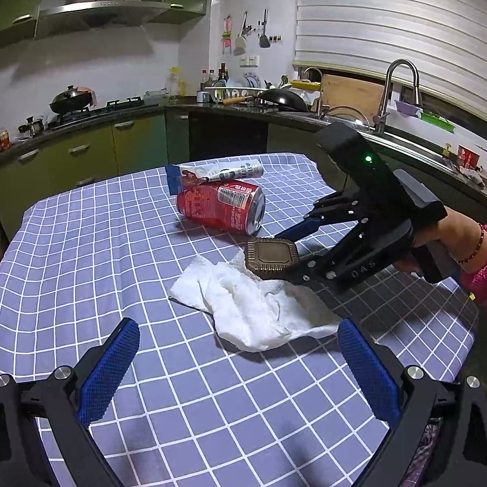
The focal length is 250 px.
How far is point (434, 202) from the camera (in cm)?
13.9
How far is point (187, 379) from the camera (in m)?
0.17
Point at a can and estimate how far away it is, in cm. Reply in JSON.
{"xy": [232, 206], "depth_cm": 29.0}
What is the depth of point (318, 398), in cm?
15.9
